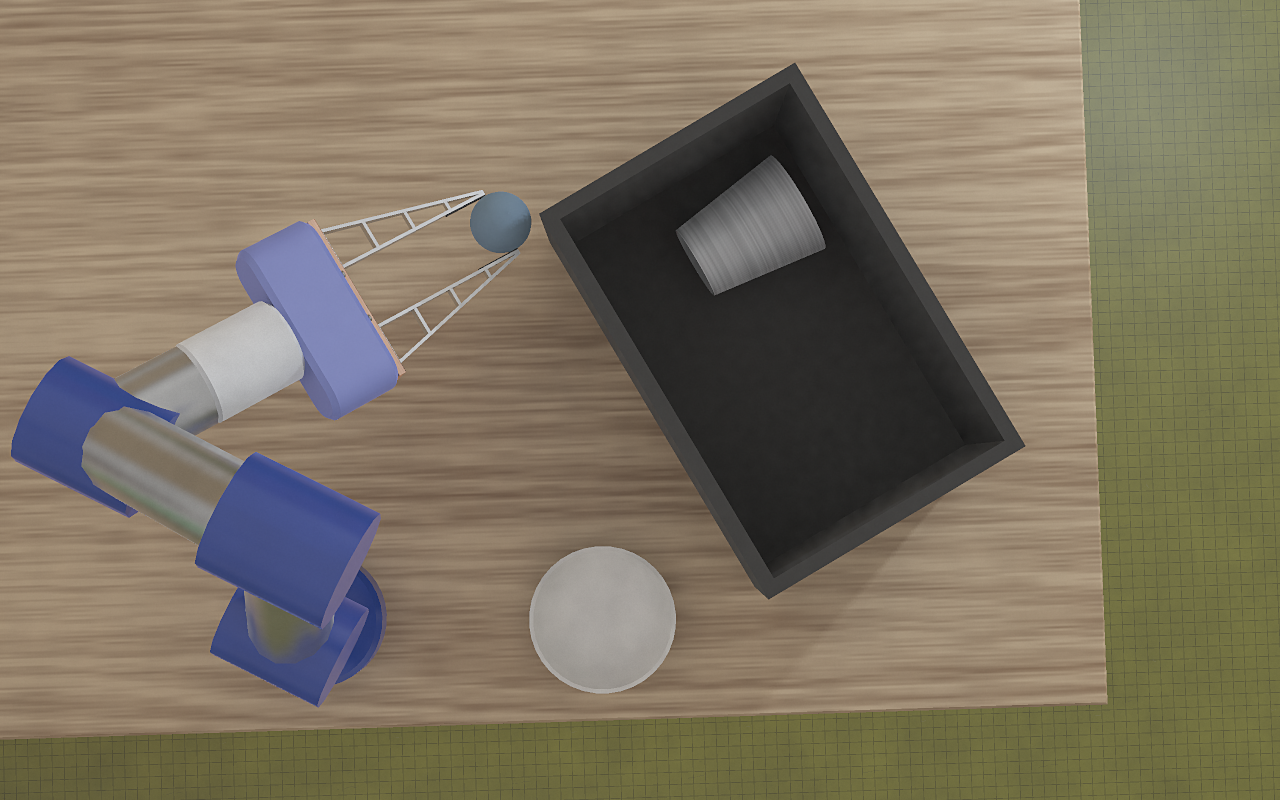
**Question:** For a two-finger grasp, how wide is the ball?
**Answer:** Approx. 4 centimeters

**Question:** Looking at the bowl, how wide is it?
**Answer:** Approx. 11 centimeters

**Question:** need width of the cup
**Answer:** Approx. 9 centimeters

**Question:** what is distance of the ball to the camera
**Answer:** Approx. 143 centimeters

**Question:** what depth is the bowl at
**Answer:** Approx. 155 centimeters

